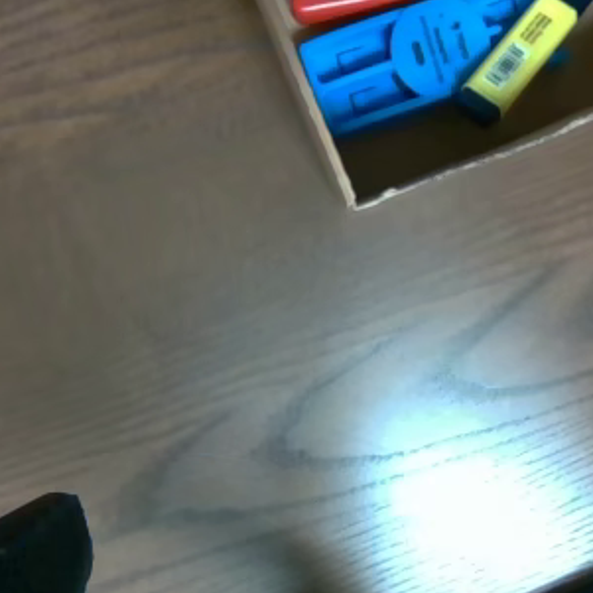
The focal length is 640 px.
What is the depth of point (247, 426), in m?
0.387
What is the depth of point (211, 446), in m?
0.387
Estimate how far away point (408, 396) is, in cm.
39.4
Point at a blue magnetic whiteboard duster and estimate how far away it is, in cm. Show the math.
Location: (387, 65)
Opposite edges: (314, 92), (514, 21)
Size in the image = √((514 − 314)² + (92 − 21)²) = 212 px
Physical size ≈ 11.5 cm
Depth = focal length × physical size ÷ size in the image = 640 × 11.5 ÷ 212 = 34.7 cm
